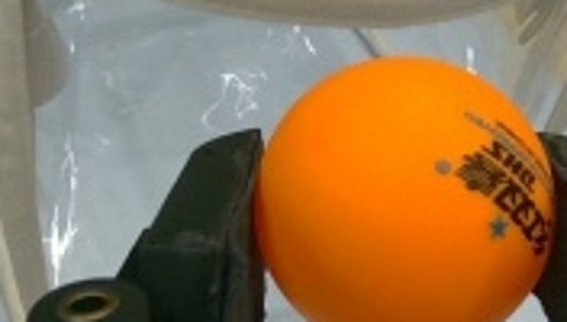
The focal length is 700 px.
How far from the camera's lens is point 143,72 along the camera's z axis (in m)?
0.418

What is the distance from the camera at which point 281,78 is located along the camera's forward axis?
0.427 m

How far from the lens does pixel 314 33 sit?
1.488 feet

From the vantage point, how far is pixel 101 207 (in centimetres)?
36.0

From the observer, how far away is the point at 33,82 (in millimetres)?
187

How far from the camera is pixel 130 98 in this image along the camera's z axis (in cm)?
40.5

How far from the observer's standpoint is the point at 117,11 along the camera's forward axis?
0.446 m

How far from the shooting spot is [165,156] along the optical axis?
383mm

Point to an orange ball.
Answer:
(401, 204)
